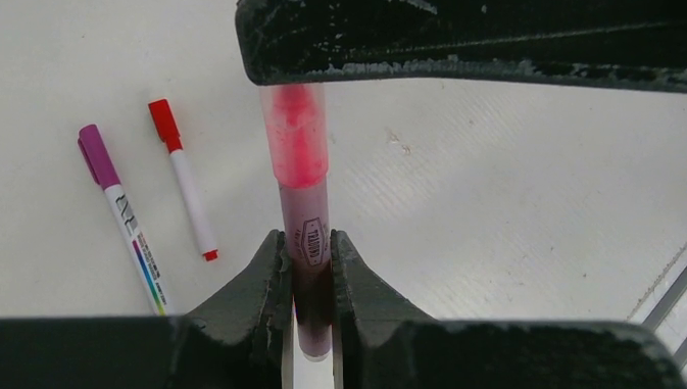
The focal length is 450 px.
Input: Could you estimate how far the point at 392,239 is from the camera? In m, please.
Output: 0.294
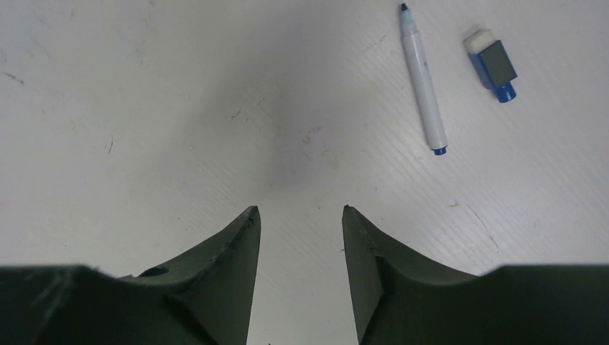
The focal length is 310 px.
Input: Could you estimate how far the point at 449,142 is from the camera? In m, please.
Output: 0.189
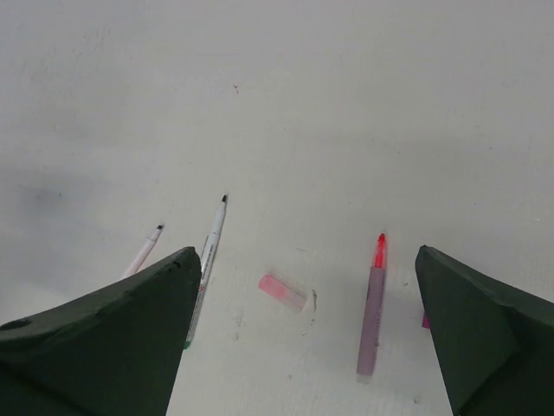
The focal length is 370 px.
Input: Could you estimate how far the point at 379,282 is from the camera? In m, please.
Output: 0.264
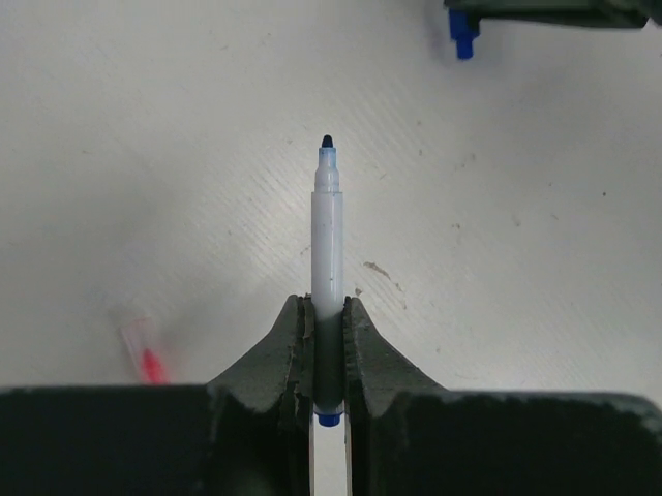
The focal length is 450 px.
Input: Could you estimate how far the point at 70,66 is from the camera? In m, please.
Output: 0.197
